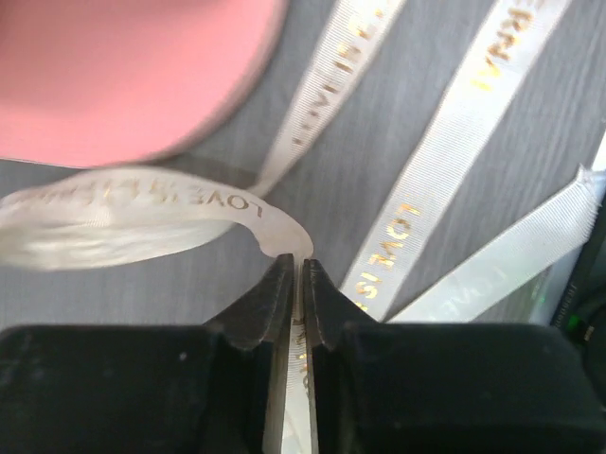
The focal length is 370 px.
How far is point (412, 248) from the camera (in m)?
0.174
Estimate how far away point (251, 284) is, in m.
0.193
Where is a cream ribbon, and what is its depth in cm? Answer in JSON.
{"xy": [516, 28], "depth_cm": 14.9}
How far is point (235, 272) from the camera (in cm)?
19.3
